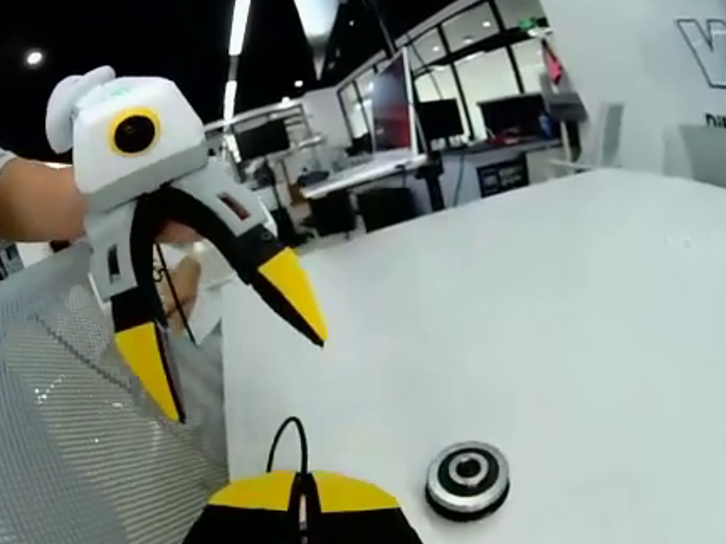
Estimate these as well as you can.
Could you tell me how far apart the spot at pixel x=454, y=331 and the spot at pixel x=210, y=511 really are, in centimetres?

About 26.0 cm, straight-line.

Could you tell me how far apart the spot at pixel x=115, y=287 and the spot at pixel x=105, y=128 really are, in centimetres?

About 8.2 cm, straight-line.

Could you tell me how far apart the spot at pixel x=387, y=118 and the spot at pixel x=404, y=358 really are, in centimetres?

About 70.5 cm, straight-line.

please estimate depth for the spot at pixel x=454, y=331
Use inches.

Approximately 11.7 in.

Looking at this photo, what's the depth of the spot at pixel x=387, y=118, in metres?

0.820 m from the camera.

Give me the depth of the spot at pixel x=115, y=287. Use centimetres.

14.1 cm, roughly.

